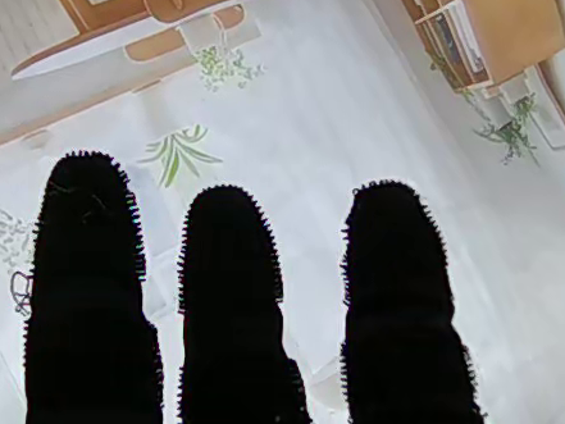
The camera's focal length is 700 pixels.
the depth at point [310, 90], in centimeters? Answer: 81.0 cm.
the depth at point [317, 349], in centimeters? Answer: 78.4 cm.
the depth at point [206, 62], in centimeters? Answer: 74.6 cm.
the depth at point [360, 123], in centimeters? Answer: 84.0 cm.
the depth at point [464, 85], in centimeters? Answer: 100.2 cm.
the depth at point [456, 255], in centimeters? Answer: 88.4 cm.
